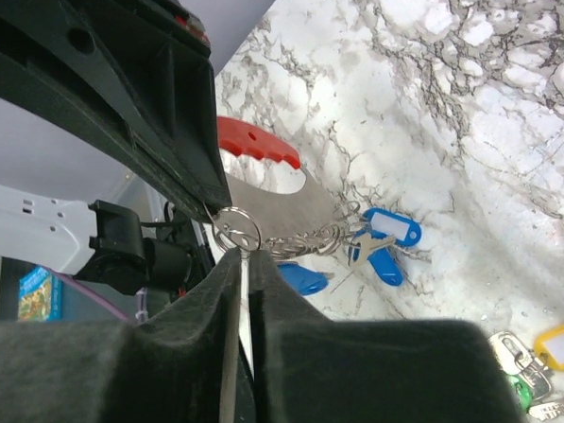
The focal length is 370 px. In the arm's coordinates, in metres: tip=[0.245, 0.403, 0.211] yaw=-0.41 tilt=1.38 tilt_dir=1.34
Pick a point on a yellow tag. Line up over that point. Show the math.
Yellow tag: pixel (550, 342)
Spot straight below the gripper: (423, 309)
Error right in the image ≈ 0.073 m
Error up in the image ≈ -0.029 m
Image right, in the arm's axes = (cos(yaw), sin(yaw)) = (cos(-0.41), sin(-0.41)) = (0.917, -0.399)
Image up, in the arm's axes = (-sin(yaw), cos(yaw)) = (0.399, 0.917)
Move = error right × image right + error up × image up = 0.073 × (0.917, -0.399) + (-0.029) × (0.399, 0.917) = (0.055, -0.056) m
New position = tip + move = (0.245, 0.403) + (0.055, -0.056) = (0.300, 0.347) m
Length of the move = √(0.055² + (-0.056)²) = 0.078 m
Already lined up (within 0.02 m)? 0.078 ≥ 0.02, so no
